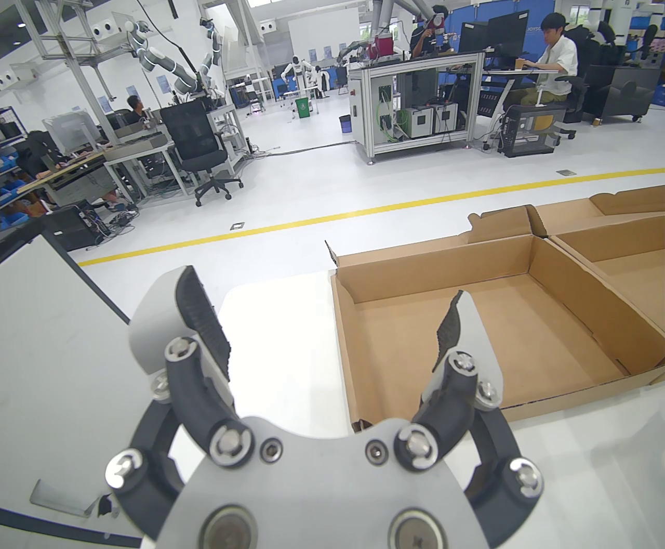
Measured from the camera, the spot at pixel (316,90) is 564 centimetres away.
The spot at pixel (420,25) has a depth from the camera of 258 centimetres.
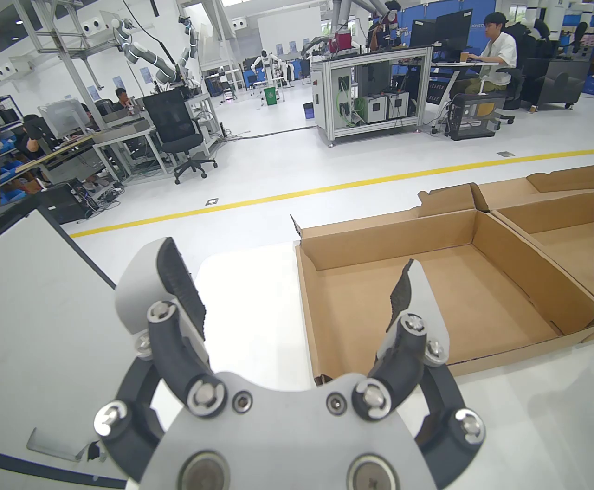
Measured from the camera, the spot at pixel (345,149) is 266 centimetres away.
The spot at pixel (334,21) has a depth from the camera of 246 centimetres.
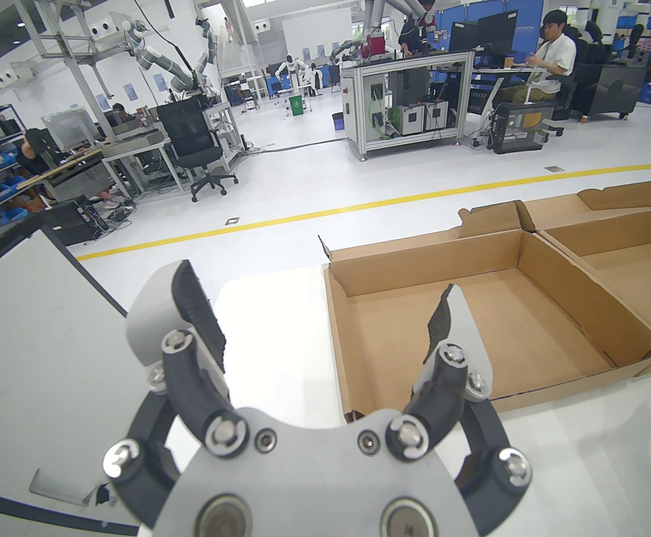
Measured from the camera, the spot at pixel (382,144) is 275 centimetres away.
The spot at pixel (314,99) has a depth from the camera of 566 centimetres.
